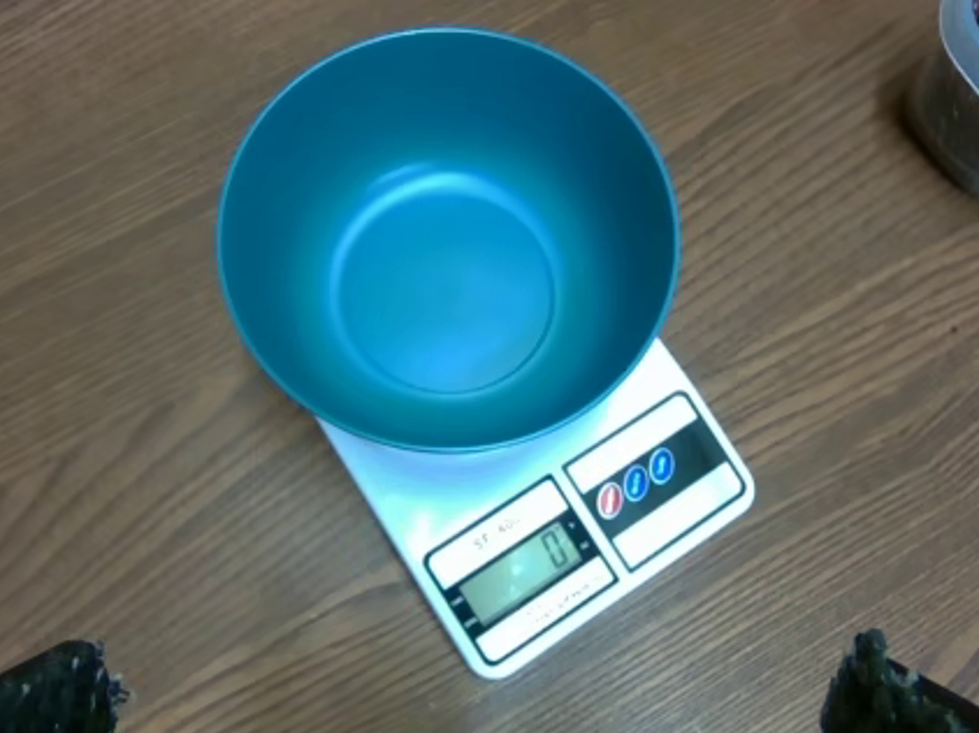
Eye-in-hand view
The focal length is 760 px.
**Question:** what move, relative to the hand itself, reaches the blue bowl seen at column 448, row 212
Report lengths in centimeters. Return JSON. Use signs: + is left and up and forward.
**Answer:** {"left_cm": 1.5, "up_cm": 0.6, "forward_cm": 27.9}

**Question:** How far apart sideways are the gripper tips and the scale seen at column 537, row 525, and in what direction (centimeters)? Return JSON. Count left as positive.
**Answer:** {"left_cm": -2.4}

**Question:** How much does the wrist need to advance for the fingertips to be even with the scale seen at column 537, row 525 (centimeters)? Return JSON.
**Answer:** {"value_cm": 20.5}

